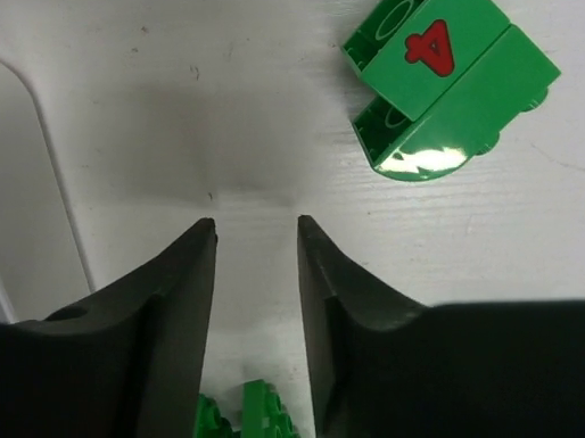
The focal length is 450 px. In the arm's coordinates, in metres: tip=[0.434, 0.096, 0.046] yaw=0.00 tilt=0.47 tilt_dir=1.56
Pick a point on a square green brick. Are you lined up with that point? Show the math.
Square green brick: pixel (435, 0)
Spot straight below the gripper: (257, 208)
Offset right in the picture ≈ 0.041 m
Offset up in the picture ≈ 0.071 m
Picture right, in the arm's axes = (cos(yaw), sin(yaw)) = (cos(0.00), sin(0.00)) = (1.000, 0.000)
Picture up, in the arm's axes = (-sin(yaw), cos(yaw)) = (0.000, 1.000)
Move = offset right × picture right + offset up × picture up = 0.041 × (1.000, 0.000) + 0.071 × (0.000, 1.000) = (0.041, 0.071) m
Target = tip + move = (0.434, 0.096) + (0.041, 0.071) = (0.475, 0.167) m
Distance to move = √(0.041² + 0.071²) = 0.082 m
Lined up (within 0.02 m)? 0.082 ≥ 0.02, so no
